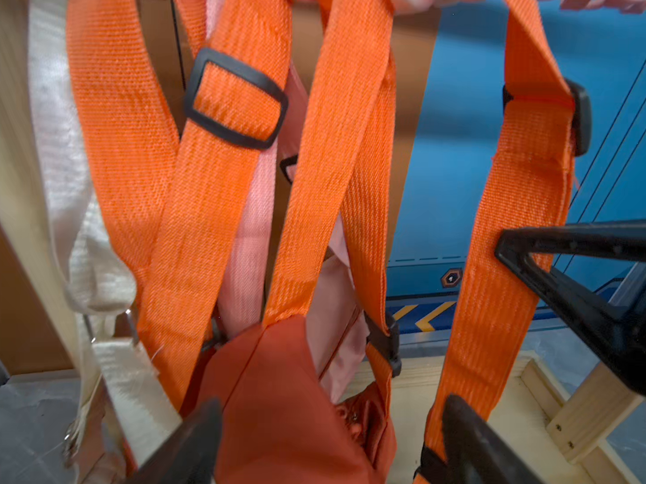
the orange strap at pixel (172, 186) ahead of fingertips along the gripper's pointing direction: 0.08 meters
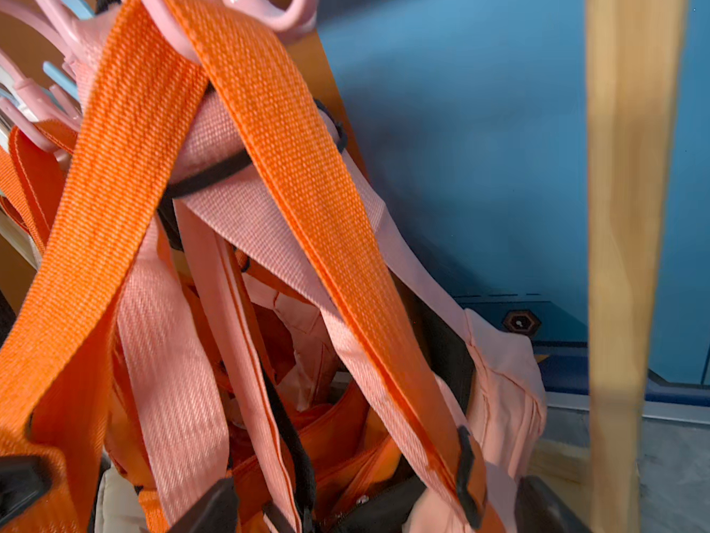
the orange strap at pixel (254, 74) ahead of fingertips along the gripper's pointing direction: 0.06 meters
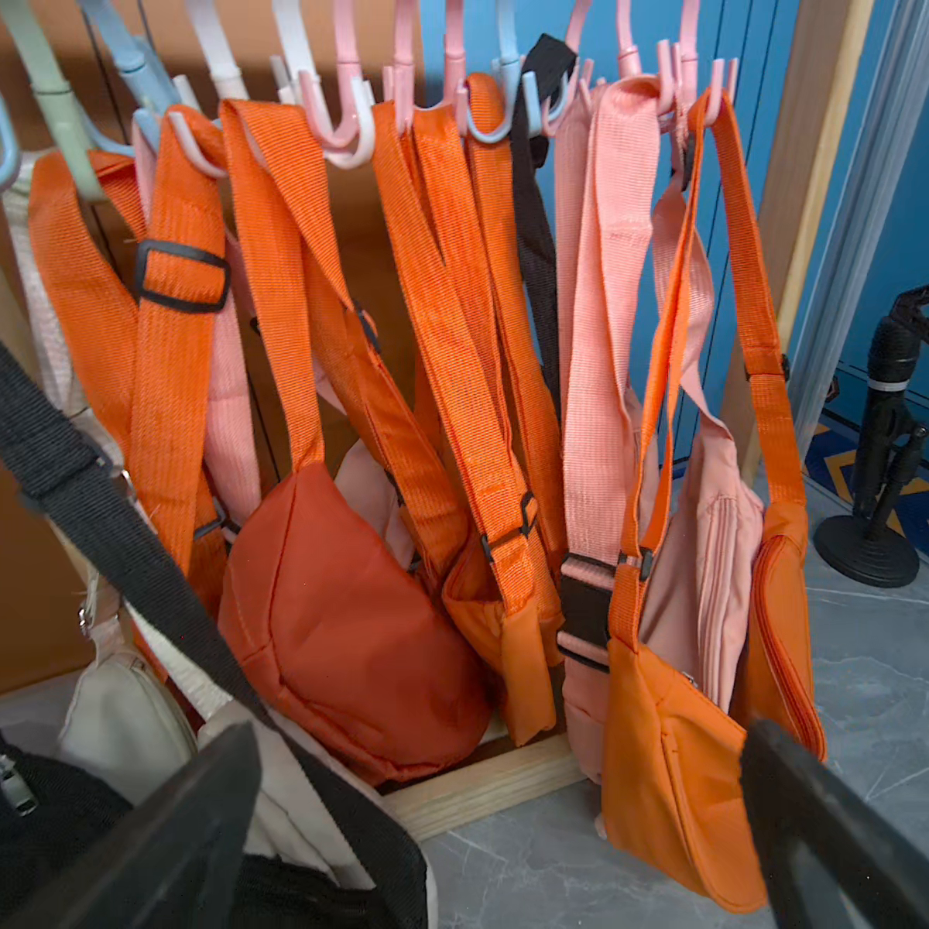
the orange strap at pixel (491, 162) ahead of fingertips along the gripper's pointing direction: 0.30 meters
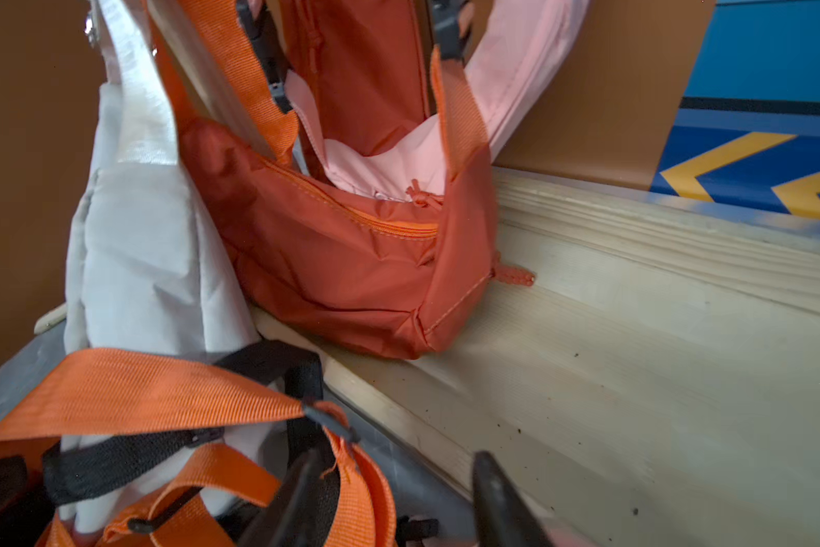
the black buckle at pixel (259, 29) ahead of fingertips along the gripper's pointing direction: 0.18 meters
